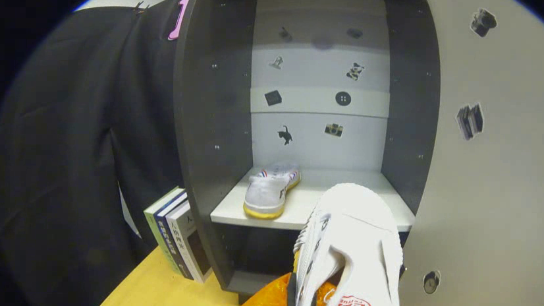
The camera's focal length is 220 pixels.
1. Point to the open shoe cabinet, then give the depth in centimetres. Write "N/A" for anything that's not in the picture.
(x=207, y=142), 34.1 centimetres
